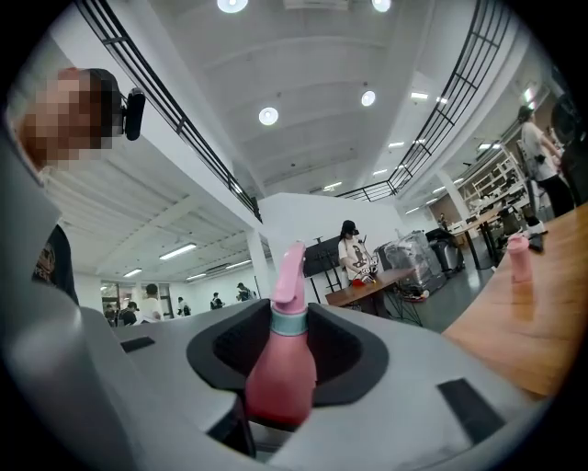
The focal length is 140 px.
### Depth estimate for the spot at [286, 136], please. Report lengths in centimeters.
around 394.1 centimeters

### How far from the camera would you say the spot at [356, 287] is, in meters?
around 1.544 meters

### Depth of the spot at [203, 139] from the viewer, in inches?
around 68.7 inches

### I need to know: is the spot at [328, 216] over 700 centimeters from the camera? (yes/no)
no

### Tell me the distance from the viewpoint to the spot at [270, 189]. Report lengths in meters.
around 6.028 meters

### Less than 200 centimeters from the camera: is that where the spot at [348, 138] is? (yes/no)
no

